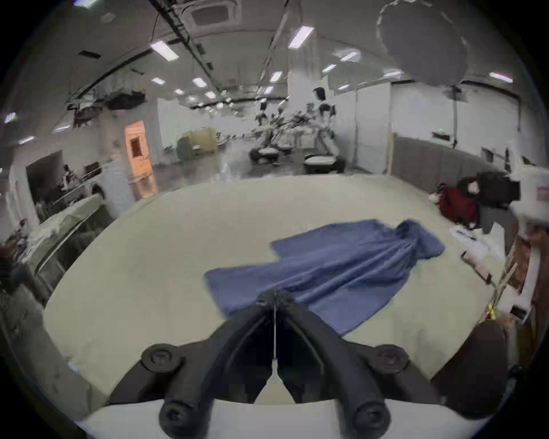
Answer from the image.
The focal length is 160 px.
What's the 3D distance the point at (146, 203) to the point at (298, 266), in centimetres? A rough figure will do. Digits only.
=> 103
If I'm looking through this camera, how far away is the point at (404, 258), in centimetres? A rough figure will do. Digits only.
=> 33
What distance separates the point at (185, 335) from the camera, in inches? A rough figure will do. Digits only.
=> 9
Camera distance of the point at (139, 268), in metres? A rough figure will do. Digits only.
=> 0.36
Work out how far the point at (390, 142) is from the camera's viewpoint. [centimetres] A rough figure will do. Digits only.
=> 103
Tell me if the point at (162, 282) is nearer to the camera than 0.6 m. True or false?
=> true
